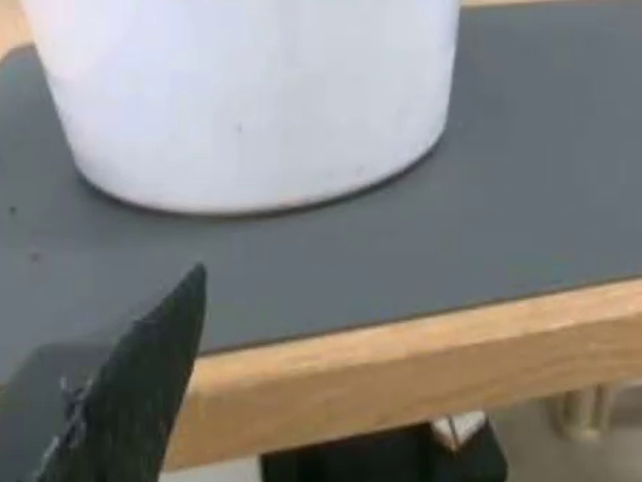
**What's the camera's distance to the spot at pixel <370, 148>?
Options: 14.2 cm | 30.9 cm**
30.9 cm

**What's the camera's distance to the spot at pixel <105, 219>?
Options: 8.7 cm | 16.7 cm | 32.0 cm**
32.0 cm

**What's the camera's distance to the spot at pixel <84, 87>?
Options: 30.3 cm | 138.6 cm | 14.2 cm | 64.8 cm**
30.3 cm

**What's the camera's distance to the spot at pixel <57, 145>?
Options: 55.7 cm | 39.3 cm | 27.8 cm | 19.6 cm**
39.3 cm

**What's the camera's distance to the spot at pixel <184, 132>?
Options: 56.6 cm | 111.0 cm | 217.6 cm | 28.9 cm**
28.9 cm

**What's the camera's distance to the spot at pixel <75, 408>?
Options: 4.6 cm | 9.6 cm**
9.6 cm

